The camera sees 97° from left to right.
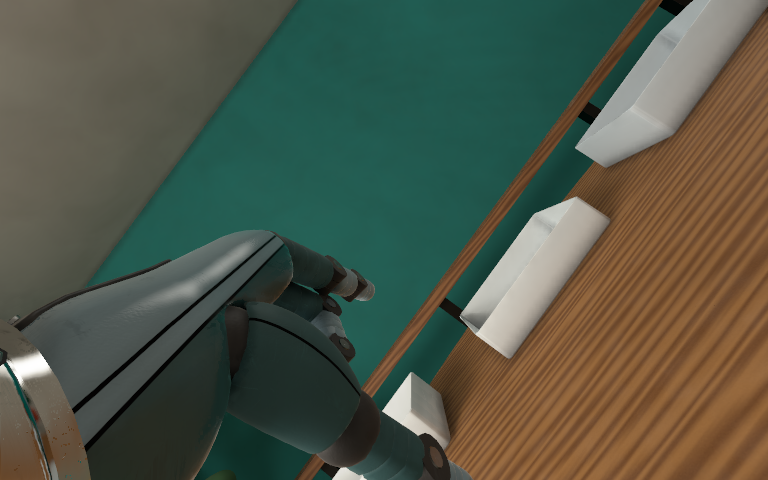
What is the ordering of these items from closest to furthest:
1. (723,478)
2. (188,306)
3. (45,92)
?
1. (188,306)
2. (723,478)
3. (45,92)

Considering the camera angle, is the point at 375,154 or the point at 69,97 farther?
the point at 375,154

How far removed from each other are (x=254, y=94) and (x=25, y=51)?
1.06m

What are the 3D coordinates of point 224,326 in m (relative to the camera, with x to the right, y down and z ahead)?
(-0.033, 0.018, 0.071)

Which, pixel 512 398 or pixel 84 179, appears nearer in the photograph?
pixel 512 398

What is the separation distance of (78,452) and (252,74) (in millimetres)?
2497

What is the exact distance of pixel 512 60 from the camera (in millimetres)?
2031

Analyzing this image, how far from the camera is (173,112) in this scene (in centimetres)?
190.5

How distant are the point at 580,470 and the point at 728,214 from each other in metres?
0.42

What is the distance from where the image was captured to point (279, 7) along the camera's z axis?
2077 millimetres

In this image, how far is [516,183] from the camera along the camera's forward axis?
4.974 ft

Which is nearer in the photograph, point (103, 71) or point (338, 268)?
point (338, 268)

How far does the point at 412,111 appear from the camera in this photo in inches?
81.04

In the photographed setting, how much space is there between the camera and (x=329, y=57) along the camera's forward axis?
212.4cm

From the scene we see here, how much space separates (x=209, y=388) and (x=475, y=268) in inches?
78.21

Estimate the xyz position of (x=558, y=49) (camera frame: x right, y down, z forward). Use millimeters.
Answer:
(1024, -1118, 2014)

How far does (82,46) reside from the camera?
1361 millimetres

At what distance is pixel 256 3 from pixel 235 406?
2395 mm

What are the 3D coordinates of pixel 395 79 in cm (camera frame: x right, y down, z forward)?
(7.0, -97.3, 208.1)

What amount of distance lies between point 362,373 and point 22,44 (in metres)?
2.01

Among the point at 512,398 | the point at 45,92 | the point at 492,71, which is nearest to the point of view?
the point at 512,398

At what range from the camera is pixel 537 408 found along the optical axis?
23.68 inches

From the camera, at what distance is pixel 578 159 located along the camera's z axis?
196.1cm
